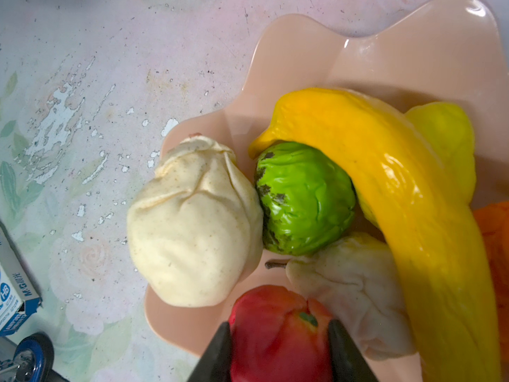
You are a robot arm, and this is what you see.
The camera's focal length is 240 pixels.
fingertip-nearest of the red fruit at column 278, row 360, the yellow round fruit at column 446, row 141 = The red fruit.
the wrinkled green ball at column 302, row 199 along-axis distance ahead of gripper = 45 mm.
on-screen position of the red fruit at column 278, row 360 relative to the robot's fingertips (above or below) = Below.
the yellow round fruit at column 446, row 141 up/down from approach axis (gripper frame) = Up by 60 mm.
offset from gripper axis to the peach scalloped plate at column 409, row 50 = Right by 80 mm, up by 97 mm.
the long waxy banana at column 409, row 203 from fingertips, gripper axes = Right by 49 mm, up by 48 mm, forward by 13 mm.
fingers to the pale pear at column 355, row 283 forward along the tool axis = 28 mm.
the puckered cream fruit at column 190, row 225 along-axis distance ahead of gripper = 25 mm.
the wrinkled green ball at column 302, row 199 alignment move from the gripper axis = Right by 14 mm, up by 33 mm.
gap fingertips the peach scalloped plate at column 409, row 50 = 160 mm.
